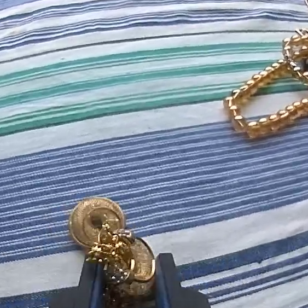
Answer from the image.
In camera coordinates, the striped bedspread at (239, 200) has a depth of 141 millimetres.
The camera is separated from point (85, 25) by 213 millimetres.
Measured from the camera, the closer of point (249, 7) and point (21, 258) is point (21, 258).
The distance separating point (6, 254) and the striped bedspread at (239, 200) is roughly 100 millimetres.
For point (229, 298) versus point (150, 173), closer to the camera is point (229, 298).
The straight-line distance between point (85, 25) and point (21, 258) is 158 millimetres.
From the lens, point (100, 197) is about 130 millimetres away.
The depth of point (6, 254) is 122 millimetres.
